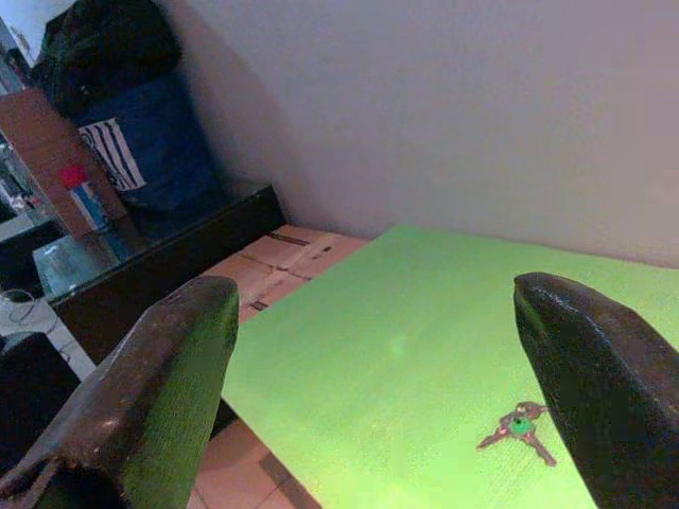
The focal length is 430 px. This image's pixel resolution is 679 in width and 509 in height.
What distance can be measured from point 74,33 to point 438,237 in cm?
91.2

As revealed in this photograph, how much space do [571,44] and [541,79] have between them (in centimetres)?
4.8

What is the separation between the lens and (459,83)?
58.1cm

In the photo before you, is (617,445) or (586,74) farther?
(586,74)

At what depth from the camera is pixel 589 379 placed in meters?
0.072

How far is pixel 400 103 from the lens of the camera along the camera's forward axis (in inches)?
26.40

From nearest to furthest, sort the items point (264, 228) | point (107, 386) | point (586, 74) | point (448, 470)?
point (107, 386)
point (448, 470)
point (586, 74)
point (264, 228)

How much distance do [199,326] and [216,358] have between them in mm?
12

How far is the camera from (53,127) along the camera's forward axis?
1.043m

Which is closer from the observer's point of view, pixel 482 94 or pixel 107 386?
pixel 107 386

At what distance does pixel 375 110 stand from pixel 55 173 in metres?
0.859

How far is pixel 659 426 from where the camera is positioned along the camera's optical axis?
5.8 centimetres

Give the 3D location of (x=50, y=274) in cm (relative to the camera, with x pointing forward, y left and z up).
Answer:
(94.3, 65.1, -4.1)

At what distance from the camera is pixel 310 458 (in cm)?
40.2

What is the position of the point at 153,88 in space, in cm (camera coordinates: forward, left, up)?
(104.5, 46.9, 41.0)

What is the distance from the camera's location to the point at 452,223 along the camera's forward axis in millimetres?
719

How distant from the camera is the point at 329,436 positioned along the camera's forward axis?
0.419 meters

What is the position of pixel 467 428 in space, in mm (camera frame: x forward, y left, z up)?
(385, -110, -156)

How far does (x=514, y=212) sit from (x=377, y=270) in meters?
0.221

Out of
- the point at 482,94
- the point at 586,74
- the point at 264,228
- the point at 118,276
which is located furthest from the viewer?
the point at 264,228

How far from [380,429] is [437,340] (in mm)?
135

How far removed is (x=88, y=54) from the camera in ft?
3.051
